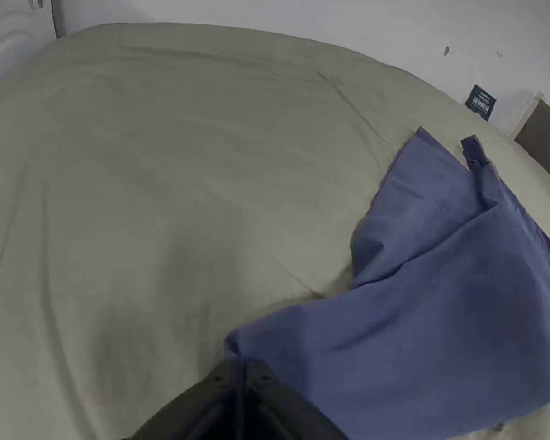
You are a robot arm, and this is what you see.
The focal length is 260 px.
Camera distance of the spot at [82, 352]? (Unit: centimeters) Roughly is fine. Spell it out. Ten centimetres.
Nearer to camera: the spot at [180, 429], or the spot at [446, 325]? The spot at [180, 429].
How much distance separates the camera from the spot at [428, 281]? (Unit: centimeters) Roughly is fine. Spell it out. Eighteen centimetres.
